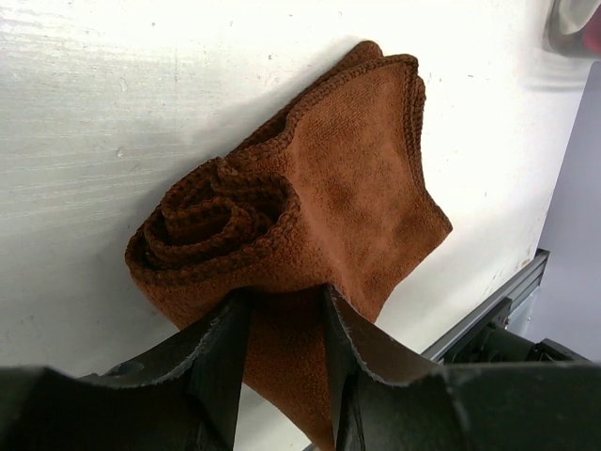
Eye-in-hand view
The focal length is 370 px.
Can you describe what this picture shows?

Black gripper fingers are at a folded, reddish-brown cloth lying on a pale tabletop.

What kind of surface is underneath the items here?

They are on a pale, whitish tabletop with small marks on it.

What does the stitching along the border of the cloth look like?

A raised, overlocked hem

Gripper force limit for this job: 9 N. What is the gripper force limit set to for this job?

The gripper force limit is set to 9 N.

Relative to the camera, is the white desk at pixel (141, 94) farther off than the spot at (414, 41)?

no

